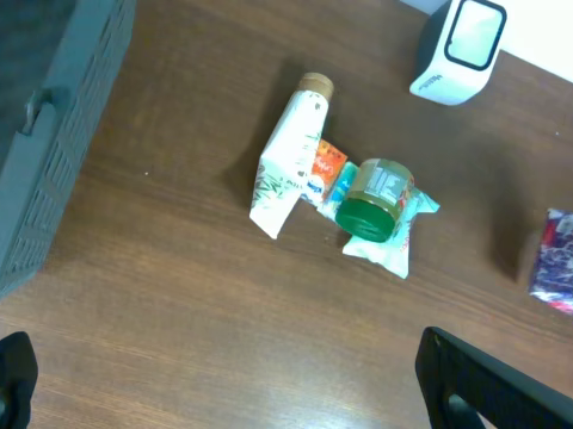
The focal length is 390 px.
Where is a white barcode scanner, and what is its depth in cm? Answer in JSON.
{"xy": [462, 31], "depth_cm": 50.7}
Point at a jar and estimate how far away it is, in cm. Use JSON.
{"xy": [375, 201], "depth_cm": 43.3}
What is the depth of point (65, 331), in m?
0.430
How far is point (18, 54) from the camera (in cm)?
43.2
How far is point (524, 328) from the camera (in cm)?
55.6
